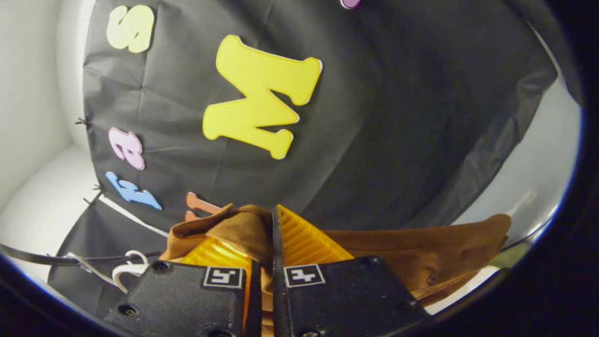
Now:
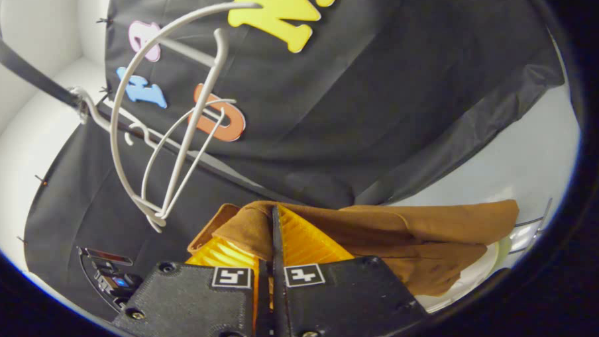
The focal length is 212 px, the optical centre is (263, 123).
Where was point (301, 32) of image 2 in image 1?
[281, 138]
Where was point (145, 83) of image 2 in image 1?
[135, 188]
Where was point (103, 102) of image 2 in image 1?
[98, 198]
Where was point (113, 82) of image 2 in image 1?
[105, 182]
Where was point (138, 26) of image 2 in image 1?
[116, 134]
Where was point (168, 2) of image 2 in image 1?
[140, 110]
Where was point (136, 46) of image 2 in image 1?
[120, 153]
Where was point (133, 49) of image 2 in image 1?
[117, 156]
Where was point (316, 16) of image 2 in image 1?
[294, 118]
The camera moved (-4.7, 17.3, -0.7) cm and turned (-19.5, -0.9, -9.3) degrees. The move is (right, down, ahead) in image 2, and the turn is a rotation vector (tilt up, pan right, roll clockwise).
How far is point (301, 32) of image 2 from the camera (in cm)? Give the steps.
Match in image 1: (281, 138)
Lens distortion: too large to triangulate
Depth ~ 61.4 cm
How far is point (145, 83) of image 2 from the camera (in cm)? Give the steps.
Match in image 1: (135, 188)
Lens distortion: too large to triangulate
Depth ~ 91.7 cm
